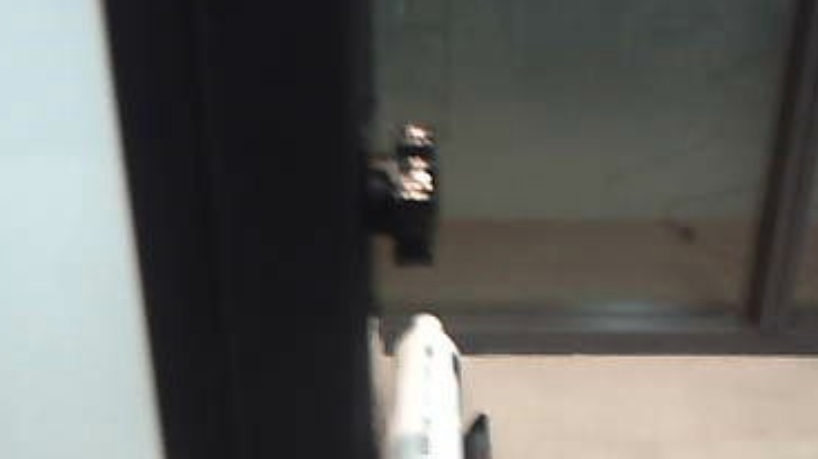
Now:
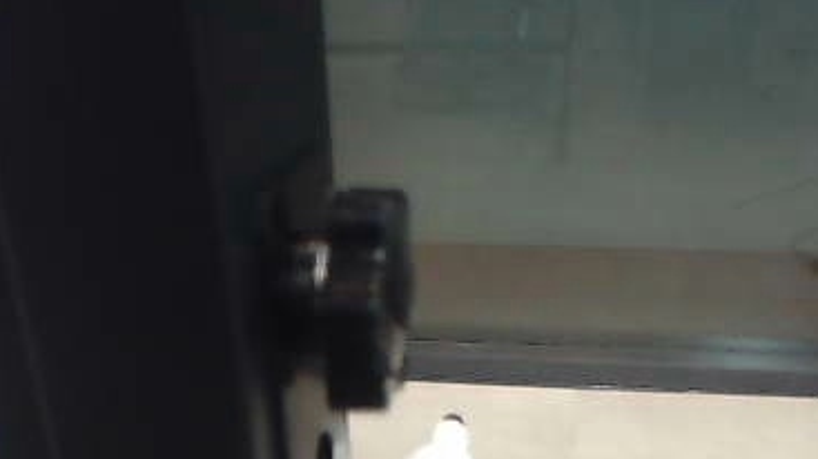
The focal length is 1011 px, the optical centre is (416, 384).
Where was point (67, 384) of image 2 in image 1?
[246, 249]
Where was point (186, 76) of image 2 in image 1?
[338, 60]
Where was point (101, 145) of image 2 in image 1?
[285, 100]
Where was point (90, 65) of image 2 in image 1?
[283, 54]
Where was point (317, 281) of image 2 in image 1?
[392, 182]
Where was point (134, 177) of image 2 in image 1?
[303, 118]
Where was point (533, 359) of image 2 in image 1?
hidden
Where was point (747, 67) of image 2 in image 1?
[618, 45]
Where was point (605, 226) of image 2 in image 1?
[492, 198]
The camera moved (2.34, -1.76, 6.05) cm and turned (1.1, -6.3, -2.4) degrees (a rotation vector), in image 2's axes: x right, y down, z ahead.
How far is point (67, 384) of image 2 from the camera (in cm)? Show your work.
Match in image 1: (246, 249)
Lens distortion: small
Corrected for the turn = (246, 249) rotated by (-1.1, 6.3, 2.4) degrees = (364, 266)
Disparity in x = 364 - 67 = 297 px
Pixels from centre = 364 - 416 = -52 px
Depth = (focal length * move right - pixels from centre * move ahead) / disparity = (1011 * 2.34 - (-52) * 6.05) / 297 = (2365.74 - (-314.6)) / 297 = 2680.34 / 297 = 9.0 cm
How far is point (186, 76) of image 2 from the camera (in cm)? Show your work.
Match in image 1: (338, 60)
Lens distortion: small
Corrected for the turn = (338, 60) rotated by (-1.1, 6.3, 2.4) degrees = (463, 81)
Disparity in x = 463 - 186 = 277 px
Pixels from centre = 463 - 416 = 47 px
Depth = (focal length * move right - pixels from centre * move ahead) / disparity = (1011 * 2.34 - 47 * 6.05) / 277 = (2365.74 - 284.35) / 277 = 2081.39 / 277 = 7.5 cm
